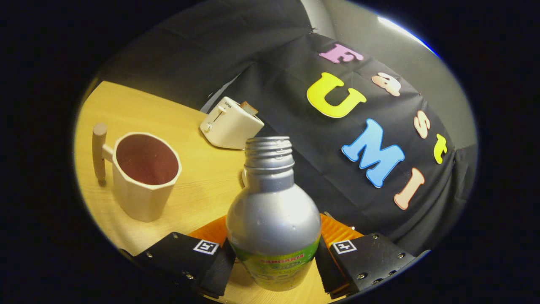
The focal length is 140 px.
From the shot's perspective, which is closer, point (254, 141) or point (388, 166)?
point (254, 141)

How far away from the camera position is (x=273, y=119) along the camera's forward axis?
28.97 inches

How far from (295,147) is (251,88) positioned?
53.9 cm

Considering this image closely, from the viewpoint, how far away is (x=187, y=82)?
2.124ft

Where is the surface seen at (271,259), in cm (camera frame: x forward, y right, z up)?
(6.4, -0.1, -7.4)

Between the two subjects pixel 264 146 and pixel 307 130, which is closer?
pixel 264 146

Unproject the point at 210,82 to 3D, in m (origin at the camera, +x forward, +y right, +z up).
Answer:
(0.764, -0.447, 0.610)

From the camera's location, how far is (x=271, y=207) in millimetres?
74

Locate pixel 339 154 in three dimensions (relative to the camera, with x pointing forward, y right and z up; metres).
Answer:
(0.631, 0.326, 0.018)

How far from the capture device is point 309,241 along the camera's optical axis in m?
0.070

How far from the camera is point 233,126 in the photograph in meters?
0.423

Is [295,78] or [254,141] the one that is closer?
[254,141]

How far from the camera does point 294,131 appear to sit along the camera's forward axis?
0.699 metres

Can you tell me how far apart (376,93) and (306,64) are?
50.3 centimetres

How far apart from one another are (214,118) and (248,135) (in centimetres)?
16.9

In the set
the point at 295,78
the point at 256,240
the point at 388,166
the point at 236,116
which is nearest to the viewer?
the point at 256,240

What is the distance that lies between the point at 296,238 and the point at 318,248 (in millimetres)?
32

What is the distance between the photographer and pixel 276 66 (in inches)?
29.58

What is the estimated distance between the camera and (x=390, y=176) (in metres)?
0.540

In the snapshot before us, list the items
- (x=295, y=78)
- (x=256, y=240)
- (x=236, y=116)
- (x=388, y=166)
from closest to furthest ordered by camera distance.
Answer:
(x=256, y=240)
(x=236, y=116)
(x=388, y=166)
(x=295, y=78)

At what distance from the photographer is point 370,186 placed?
57.2 cm

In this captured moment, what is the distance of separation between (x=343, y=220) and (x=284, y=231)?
0.730 m

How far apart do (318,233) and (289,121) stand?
2.270 ft
